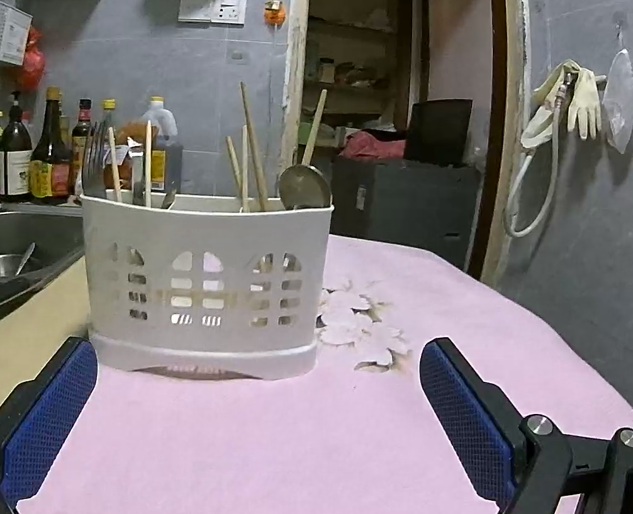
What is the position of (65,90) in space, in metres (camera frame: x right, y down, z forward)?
(-0.648, -0.437, 0.787)

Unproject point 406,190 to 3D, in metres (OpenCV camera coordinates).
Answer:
(0.342, -0.241, 1.410)

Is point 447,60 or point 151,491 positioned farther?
point 447,60

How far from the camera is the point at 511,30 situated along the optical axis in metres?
0.983

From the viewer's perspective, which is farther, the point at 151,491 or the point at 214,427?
the point at 214,427

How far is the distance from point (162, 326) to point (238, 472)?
118mm

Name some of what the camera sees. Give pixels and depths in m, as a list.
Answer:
- sink [14,241]: 0.622 m
- metal spoon [303,184]: 0.275 m
- fork [94,175]: 0.243 m
- pink tablecloth [253,467]: 0.188 m
- white slotted utensil holder [206,285]: 0.249 m

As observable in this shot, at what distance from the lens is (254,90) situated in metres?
0.892

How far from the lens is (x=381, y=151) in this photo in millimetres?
1951

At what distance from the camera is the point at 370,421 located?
242 millimetres

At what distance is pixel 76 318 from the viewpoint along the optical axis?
297mm

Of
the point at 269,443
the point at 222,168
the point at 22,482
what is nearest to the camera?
the point at 22,482

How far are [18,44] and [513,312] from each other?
3.663 feet

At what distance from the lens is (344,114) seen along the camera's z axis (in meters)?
2.169

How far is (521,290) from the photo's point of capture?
3.878 ft

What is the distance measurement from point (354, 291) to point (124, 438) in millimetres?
330

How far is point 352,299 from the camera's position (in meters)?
0.446

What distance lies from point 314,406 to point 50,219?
26.77 inches
